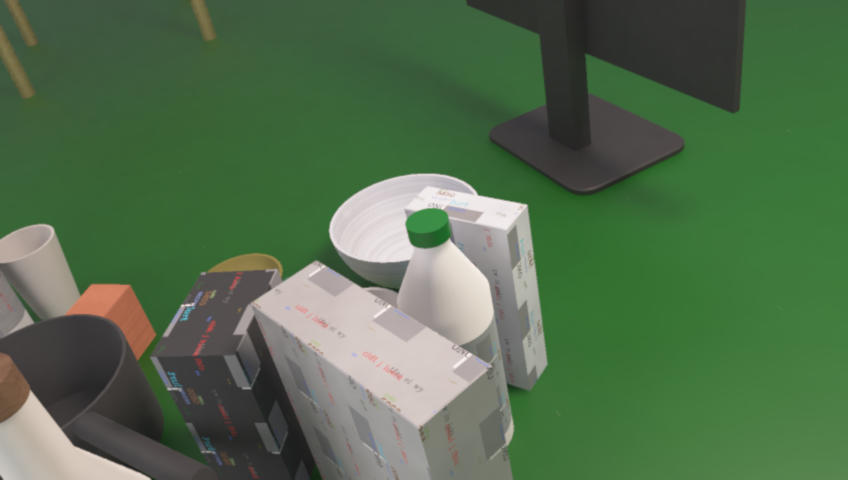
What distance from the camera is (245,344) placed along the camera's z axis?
1.752ft

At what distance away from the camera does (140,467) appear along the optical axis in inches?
21.10

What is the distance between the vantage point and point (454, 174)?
0.988m

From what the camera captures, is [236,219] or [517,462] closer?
[517,462]

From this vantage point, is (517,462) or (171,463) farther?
(517,462)

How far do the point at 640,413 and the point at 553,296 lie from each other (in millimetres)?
168

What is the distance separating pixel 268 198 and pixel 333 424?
57.2cm

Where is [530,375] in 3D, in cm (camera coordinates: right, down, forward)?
(9.2, 11.7, 66.0)

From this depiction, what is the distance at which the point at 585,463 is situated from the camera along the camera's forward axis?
1.957ft

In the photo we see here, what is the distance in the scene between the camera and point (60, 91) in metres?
1.531

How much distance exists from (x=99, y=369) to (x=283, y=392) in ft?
0.890

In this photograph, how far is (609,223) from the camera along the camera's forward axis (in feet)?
2.762

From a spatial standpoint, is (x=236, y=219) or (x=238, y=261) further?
(x=236, y=219)

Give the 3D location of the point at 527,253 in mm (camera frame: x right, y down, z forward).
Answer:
(82, 11, 606)

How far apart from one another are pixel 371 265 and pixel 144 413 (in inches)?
9.69

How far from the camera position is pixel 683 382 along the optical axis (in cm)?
64.3

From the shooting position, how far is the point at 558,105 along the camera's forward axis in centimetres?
94.9
